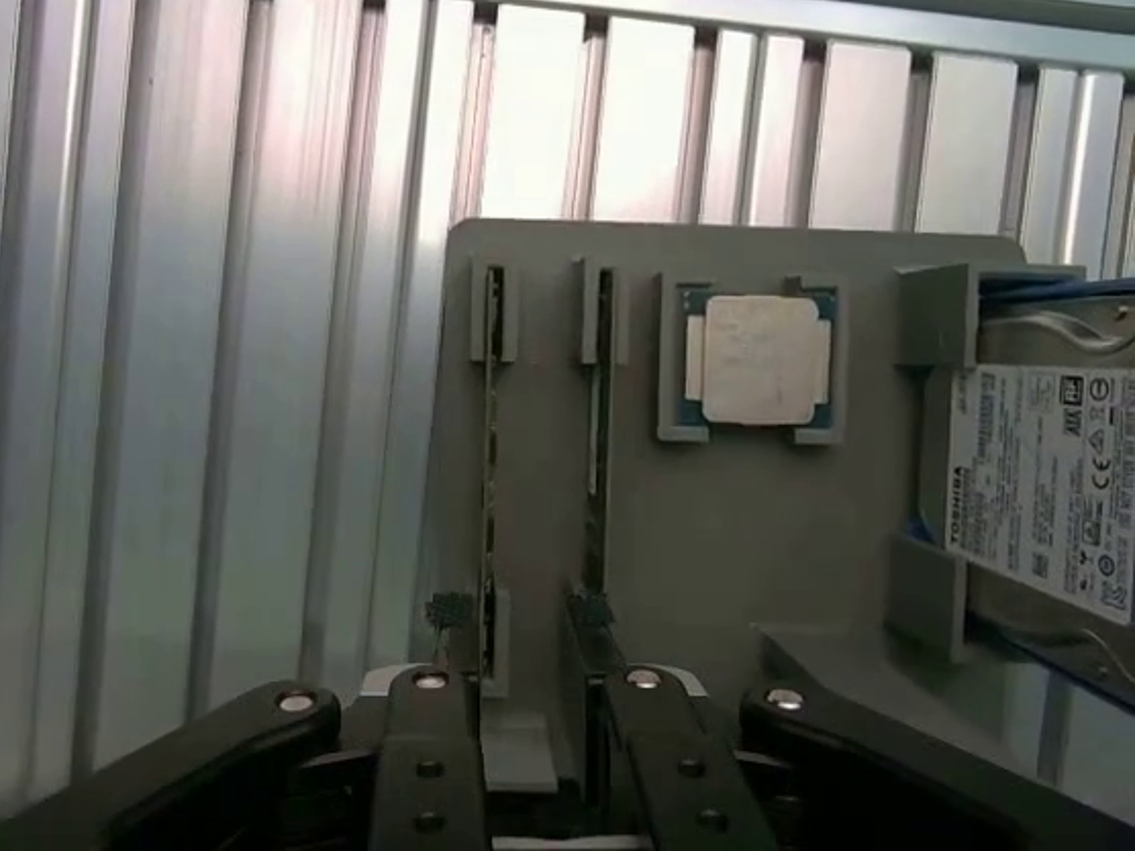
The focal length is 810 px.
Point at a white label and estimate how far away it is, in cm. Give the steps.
Location: (1042, 437)
Edges: (1038, 589), (1042, 368)
Size in the image = sqrt((1042 - 1038)**2 + (589 - 368)**2) = 221 px
Real size ~ 6.1 cm
Distance from the camera = focal length * real size / size in the image = 810 * 6.1 / 221 = 22.4 cm
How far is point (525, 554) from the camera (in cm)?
27.9
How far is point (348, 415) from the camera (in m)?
0.288
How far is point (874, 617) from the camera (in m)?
0.285
